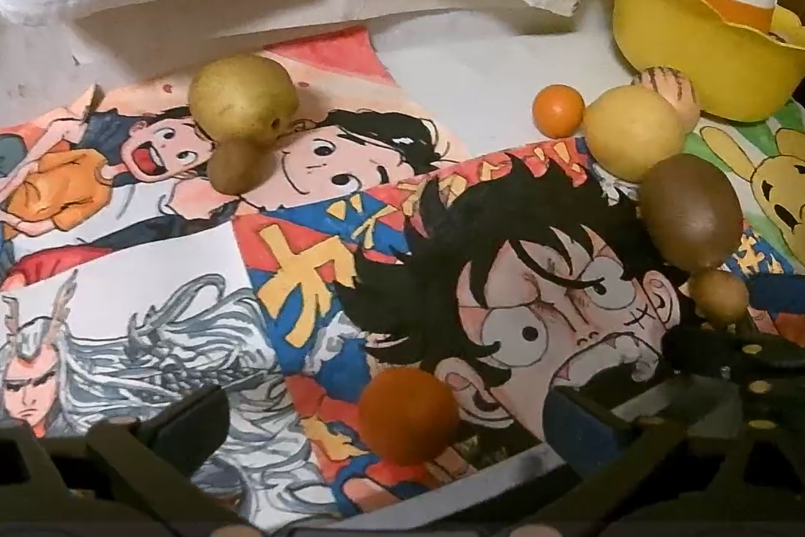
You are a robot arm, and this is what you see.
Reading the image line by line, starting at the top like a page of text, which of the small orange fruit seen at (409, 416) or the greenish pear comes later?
the small orange fruit
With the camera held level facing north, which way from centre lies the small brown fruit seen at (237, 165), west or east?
west
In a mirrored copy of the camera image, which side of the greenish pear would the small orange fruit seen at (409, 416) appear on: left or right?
left
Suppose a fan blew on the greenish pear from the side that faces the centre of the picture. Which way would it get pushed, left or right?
left
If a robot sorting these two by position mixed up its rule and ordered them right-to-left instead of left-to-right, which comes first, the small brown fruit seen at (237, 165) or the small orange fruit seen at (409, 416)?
the small orange fruit
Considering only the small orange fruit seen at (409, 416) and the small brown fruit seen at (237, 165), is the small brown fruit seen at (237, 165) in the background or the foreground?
the background
